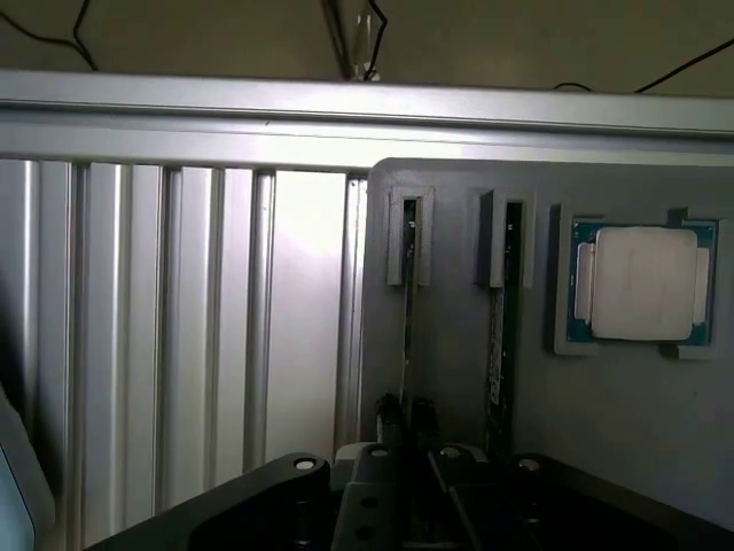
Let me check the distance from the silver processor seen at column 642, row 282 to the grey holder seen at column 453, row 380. They're about 3.1 inches apart.
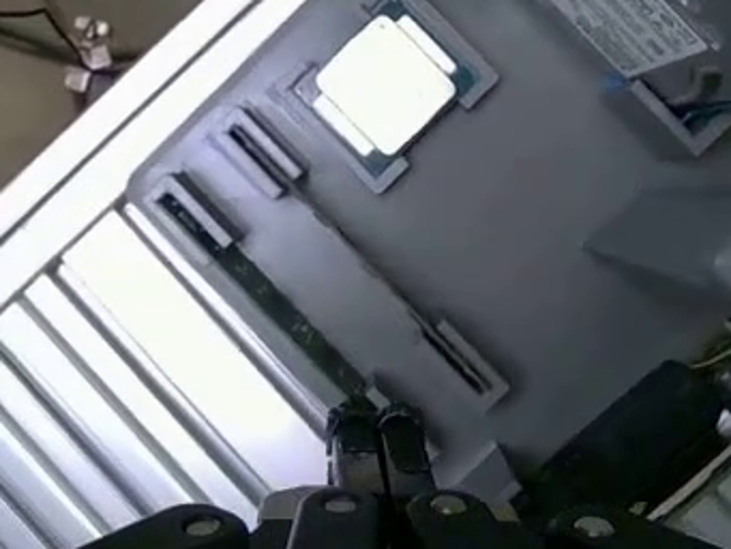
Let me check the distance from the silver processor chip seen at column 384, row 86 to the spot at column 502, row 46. They're about 2.0 inches apart.
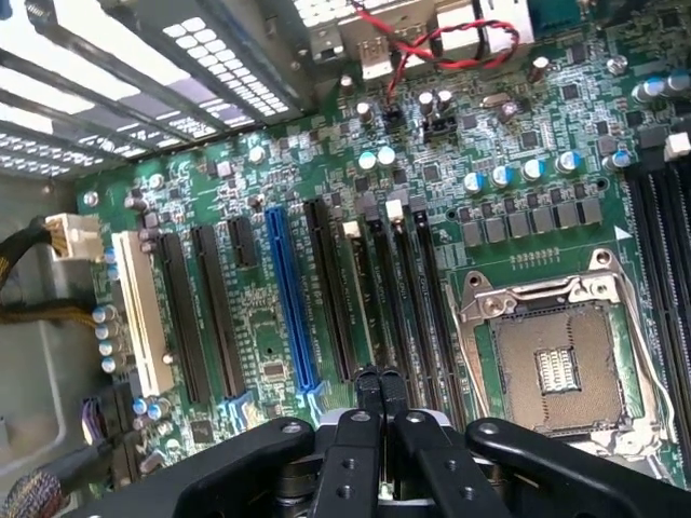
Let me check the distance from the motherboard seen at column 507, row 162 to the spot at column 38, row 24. They're about 7.0 inches apart.
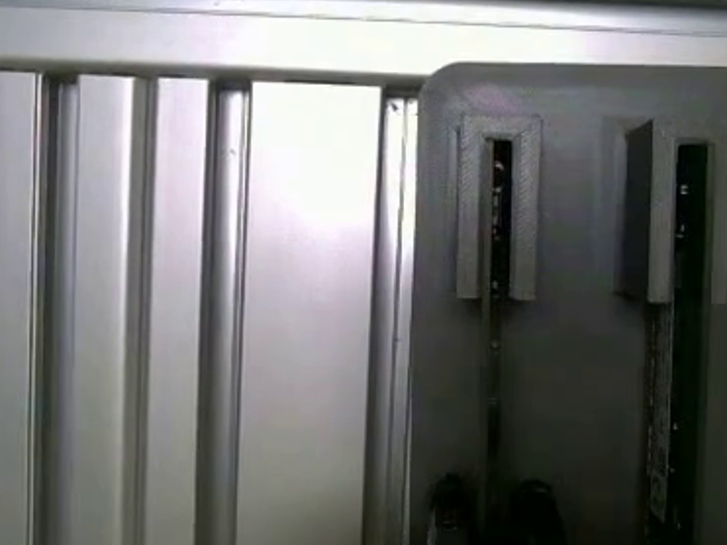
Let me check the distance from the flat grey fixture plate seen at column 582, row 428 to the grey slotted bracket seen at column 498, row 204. They're about 2.2 inches apart.
